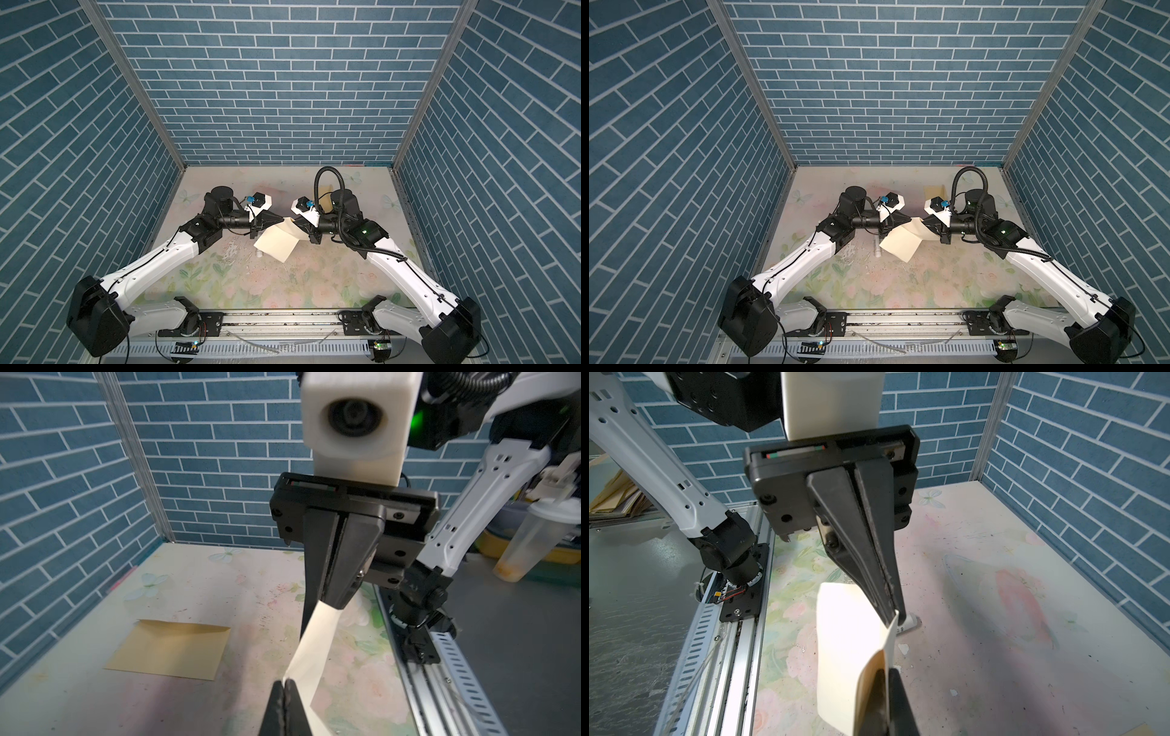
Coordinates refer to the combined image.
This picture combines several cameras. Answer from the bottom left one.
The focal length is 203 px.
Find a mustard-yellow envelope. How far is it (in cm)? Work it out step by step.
Pixel: (169, 649)
Edges: (122, 644), (222, 654)
Size in the image = sqrt((222 - 122)^2 + (654 - 644)^2) = 100 px
Physical size: about 22.4 cm
Depth = focal length * physical size / size in the image = 203 * 22.4 / 100 = 45.5 cm
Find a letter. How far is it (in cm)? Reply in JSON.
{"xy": [313, 640], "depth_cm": 10.8}
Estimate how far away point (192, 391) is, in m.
0.53
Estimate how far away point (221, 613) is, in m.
0.49
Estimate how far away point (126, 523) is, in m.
0.62
